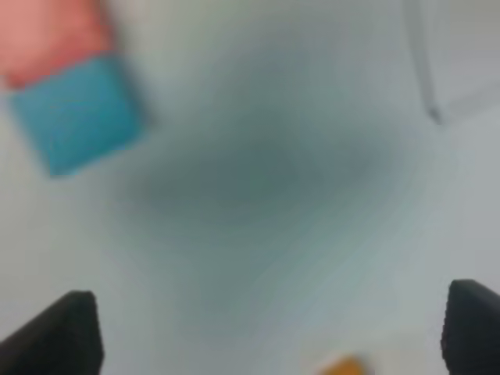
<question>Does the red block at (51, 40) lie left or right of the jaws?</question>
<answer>Left.</answer>
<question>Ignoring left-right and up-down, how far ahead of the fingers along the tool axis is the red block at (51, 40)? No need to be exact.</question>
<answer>Around 12cm.</answer>
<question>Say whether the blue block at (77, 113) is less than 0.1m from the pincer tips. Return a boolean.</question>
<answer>False</answer>
